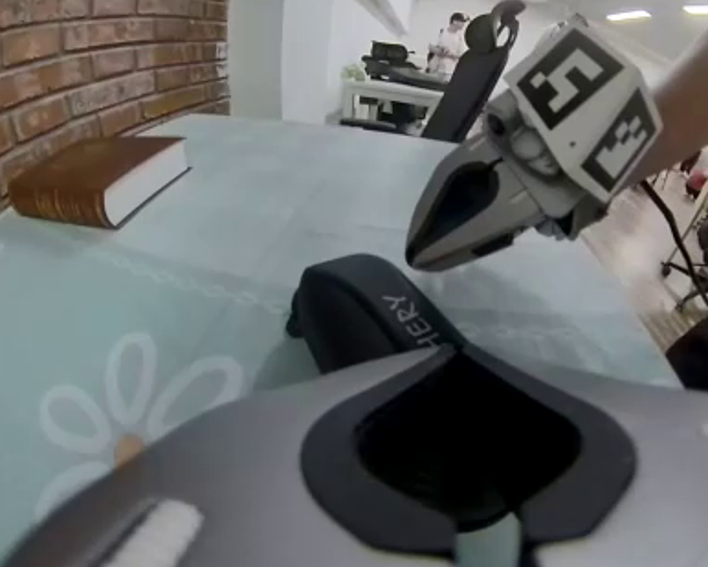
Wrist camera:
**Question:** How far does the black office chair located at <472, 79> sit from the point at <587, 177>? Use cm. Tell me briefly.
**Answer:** Roughly 77.5 cm in a straight line.

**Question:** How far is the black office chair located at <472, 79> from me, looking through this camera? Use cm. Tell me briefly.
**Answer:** Close to 61.4 cm.

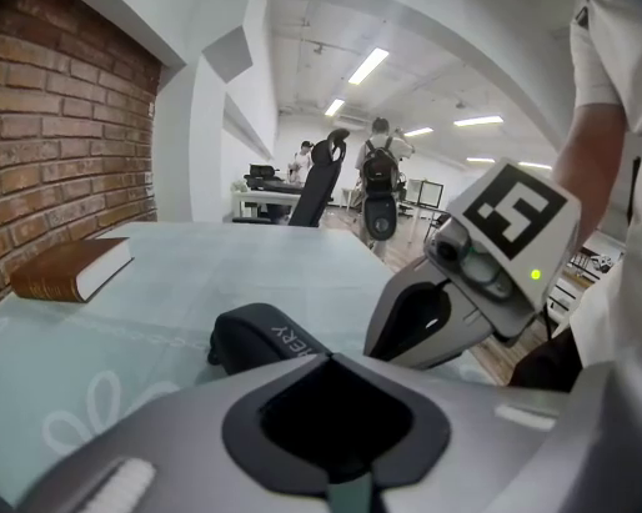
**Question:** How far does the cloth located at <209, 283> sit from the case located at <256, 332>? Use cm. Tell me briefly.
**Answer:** Roughly 18.4 cm in a straight line.

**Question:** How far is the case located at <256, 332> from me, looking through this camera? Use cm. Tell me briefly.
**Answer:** Close to 12.6 cm.

